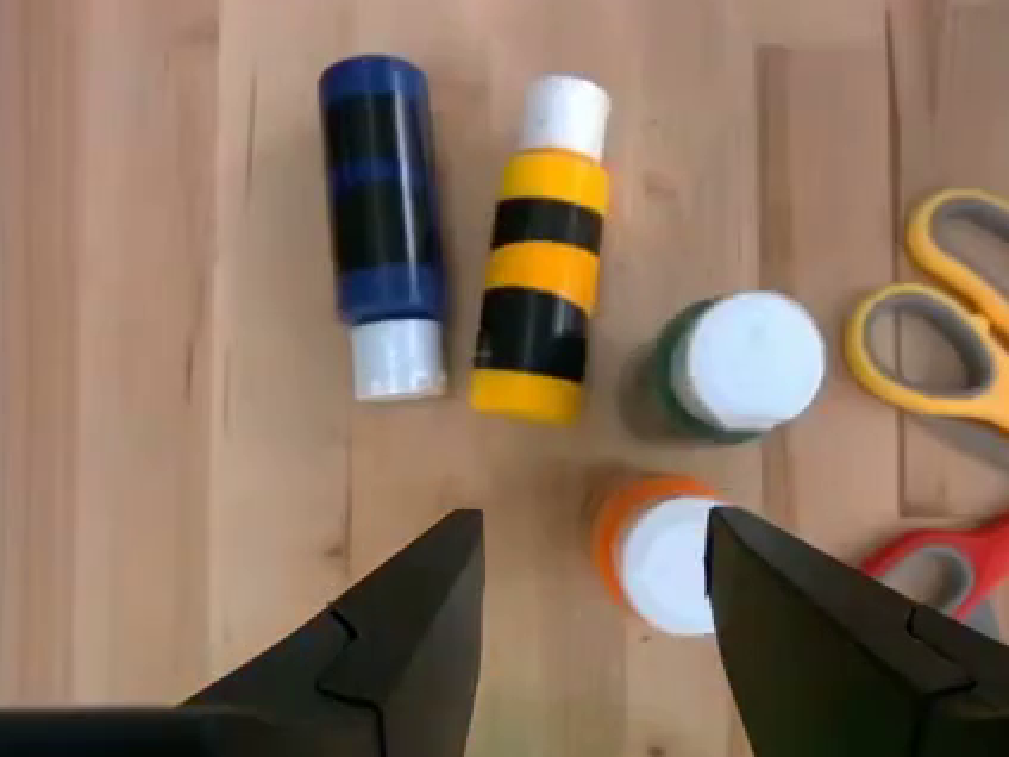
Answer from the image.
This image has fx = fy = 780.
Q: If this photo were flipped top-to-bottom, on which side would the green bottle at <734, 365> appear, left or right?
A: right
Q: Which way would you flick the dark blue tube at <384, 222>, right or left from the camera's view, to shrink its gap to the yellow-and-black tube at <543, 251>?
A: right
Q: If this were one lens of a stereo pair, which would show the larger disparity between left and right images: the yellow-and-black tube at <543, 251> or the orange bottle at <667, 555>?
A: the orange bottle
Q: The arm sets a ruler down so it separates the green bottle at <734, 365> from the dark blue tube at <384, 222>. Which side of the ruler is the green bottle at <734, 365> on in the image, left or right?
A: right
